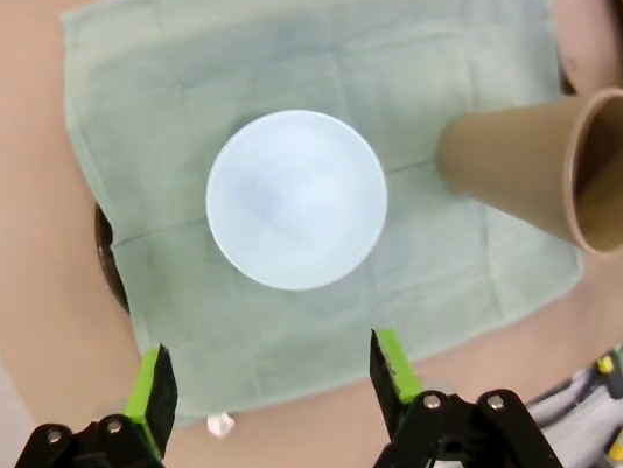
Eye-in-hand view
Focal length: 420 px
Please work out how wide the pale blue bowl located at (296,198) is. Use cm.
11.5 cm wide.
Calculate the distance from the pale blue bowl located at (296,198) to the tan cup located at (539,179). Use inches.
My estimate is 6.1 in.
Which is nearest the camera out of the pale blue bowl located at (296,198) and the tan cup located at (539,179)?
That's the tan cup.
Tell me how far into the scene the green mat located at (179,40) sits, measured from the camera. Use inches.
10.9 in from the camera.
